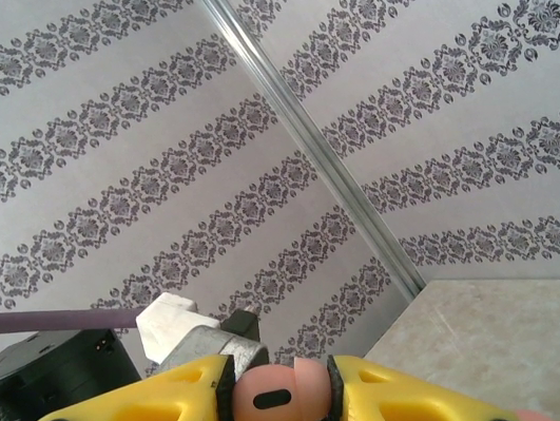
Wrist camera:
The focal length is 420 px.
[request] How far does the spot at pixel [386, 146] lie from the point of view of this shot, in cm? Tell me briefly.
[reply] The depth of the spot at pixel [386, 146] is 70.5 centimeters.
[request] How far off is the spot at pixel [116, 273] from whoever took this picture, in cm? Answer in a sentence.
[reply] In this image, the depth of the spot at pixel [116, 273] is roughly 66.2 centimeters.
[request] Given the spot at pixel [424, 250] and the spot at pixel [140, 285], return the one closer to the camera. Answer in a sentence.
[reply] Out of the spot at pixel [424, 250] and the spot at pixel [140, 285], closest to the camera is the spot at pixel [140, 285].
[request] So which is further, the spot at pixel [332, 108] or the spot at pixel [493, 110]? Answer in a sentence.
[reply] Between the spot at pixel [332, 108] and the spot at pixel [493, 110], the greater distance from the camera belongs to the spot at pixel [332, 108].
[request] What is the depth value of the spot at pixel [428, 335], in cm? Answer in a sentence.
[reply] The distance between the lens and the spot at pixel [428, 335] is 68.2 centimeters.
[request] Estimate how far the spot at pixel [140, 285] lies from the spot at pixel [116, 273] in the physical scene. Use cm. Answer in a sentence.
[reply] A straight line from the spot at pixel [116, 273] to the spot at pixel [140, 285] would be 4.2 centimeters long.
